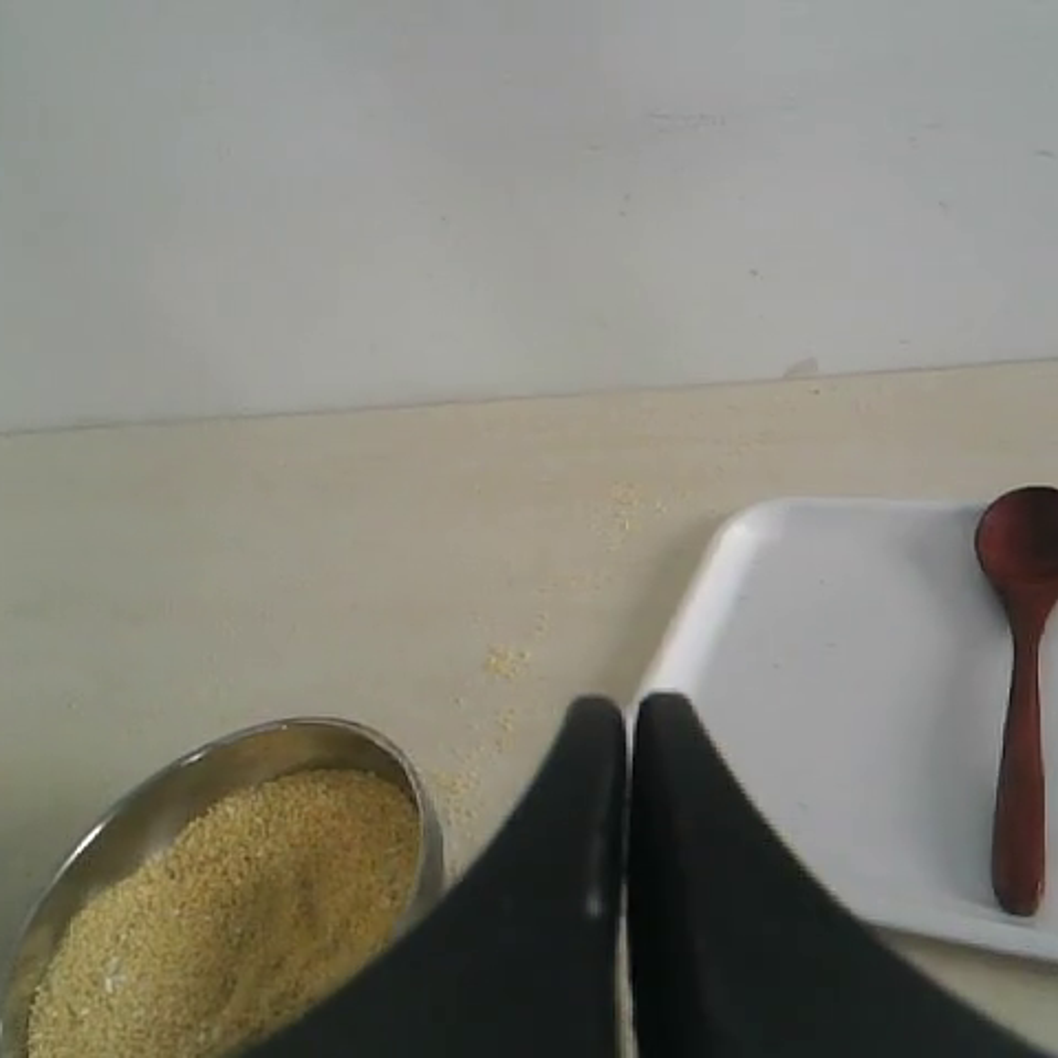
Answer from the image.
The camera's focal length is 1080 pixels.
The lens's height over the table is 12.3 inches.
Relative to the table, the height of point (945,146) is 4.8 inches.
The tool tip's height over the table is 8.7 inches.
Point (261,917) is 1.3 inches above the table.
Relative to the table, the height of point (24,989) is 2.3 inches.
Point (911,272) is 2.3 inches above the table.
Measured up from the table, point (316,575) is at 0.0 inches.
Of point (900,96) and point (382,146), point (900,96) is lower.
